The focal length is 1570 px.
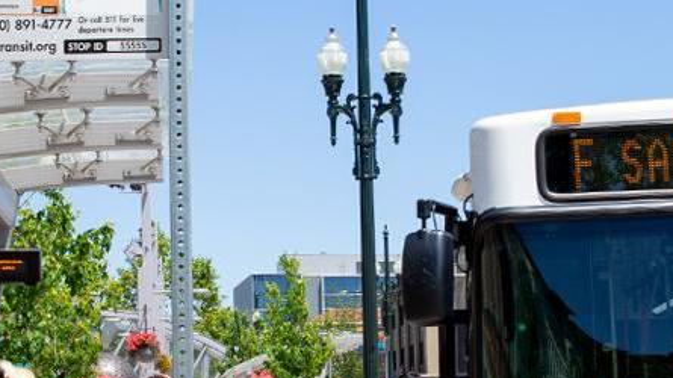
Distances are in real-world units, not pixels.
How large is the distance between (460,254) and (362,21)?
1334 centimetres

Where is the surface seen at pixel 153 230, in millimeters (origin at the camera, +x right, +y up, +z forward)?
(-4114, -934, 35338)

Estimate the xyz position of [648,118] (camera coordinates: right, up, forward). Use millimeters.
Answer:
(1423, 321, 7187)

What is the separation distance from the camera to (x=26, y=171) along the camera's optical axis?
635 inches

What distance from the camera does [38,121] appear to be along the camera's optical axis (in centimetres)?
1464

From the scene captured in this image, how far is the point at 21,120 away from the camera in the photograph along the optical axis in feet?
49.7

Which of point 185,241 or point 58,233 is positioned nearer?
point 185,241

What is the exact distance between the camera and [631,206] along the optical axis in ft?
22.9

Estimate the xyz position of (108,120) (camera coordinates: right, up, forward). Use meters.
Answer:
(-2.18, 0.66, 14.97)

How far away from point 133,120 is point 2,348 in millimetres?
11282

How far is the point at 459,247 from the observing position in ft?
28.2

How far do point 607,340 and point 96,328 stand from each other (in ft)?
81.7

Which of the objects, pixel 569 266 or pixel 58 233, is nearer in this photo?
pixel 569 266

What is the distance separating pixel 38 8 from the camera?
8.08 metres

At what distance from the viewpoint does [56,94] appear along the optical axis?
13.2 metres

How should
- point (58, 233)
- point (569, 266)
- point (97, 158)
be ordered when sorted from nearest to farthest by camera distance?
point (569, 266)
point (97, 158)
point (58, 233)

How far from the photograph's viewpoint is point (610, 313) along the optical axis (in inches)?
268

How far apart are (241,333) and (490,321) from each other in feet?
161

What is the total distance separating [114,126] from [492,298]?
862 centimetres

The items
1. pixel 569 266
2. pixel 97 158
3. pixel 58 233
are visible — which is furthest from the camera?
pixel 58 233

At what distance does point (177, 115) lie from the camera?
7.61 metres

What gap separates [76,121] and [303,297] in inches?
1477
